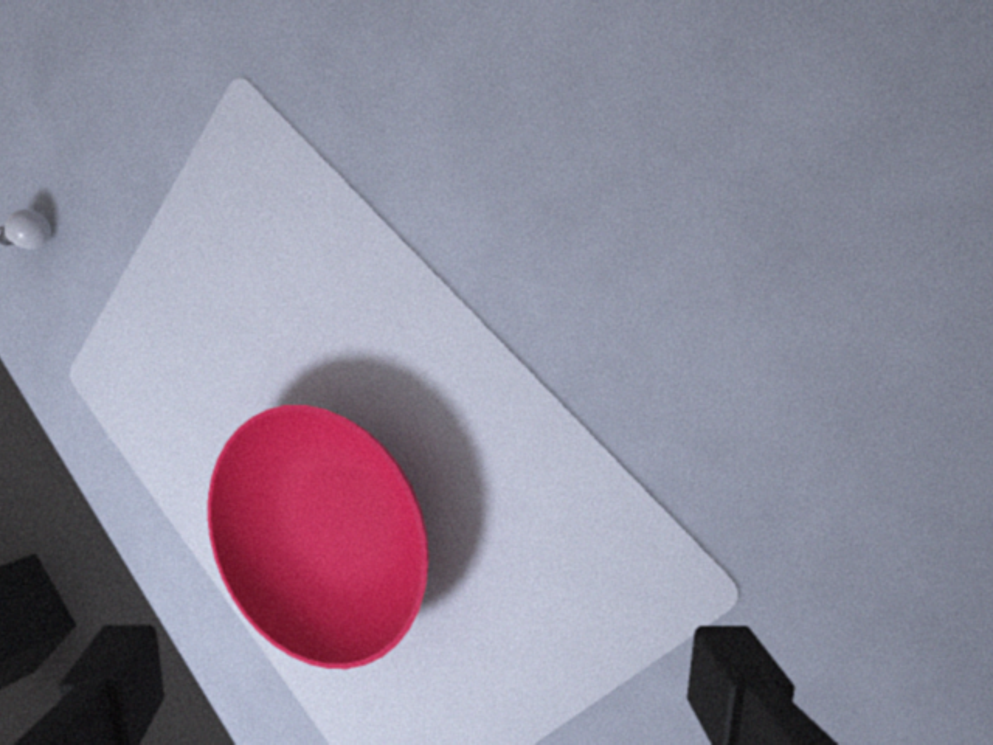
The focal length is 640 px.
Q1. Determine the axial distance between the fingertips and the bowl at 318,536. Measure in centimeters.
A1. 24.2 cm

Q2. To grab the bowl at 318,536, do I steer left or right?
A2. left

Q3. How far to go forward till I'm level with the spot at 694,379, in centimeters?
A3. 17.2 cm

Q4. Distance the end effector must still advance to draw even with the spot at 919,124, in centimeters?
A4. 15.3 cm

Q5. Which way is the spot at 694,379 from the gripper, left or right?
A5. right

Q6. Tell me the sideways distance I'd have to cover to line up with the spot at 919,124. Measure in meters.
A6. right 0.179 m

